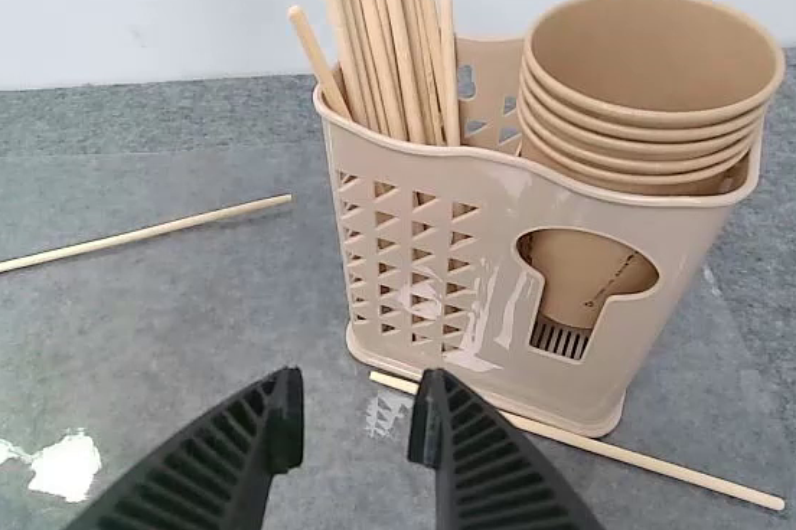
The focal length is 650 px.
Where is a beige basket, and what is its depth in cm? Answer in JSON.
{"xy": [444, 293], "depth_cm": 27.4}
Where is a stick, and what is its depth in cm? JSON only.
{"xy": [146, 234], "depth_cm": 41.0}
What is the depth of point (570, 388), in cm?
29.0
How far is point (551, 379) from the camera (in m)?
0.290
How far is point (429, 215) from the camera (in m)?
0.243
